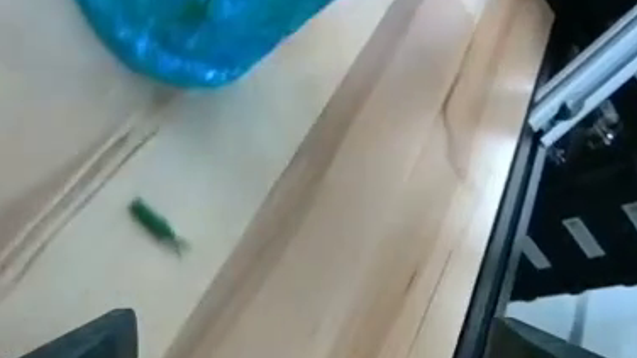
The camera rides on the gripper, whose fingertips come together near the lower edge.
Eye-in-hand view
Question: Tell me how to nudge the arm so it's aiming right at the green scrap. [millimetres]
Answer: 40 mm to the left; 12 mm up

Question: Relative to where the hand is now, is the vase left or right?
Answer: left

Question: Robot, how far up or down in your own frame do you need to shift to line up with the vase in millimetres?
Answer: 65 mm up

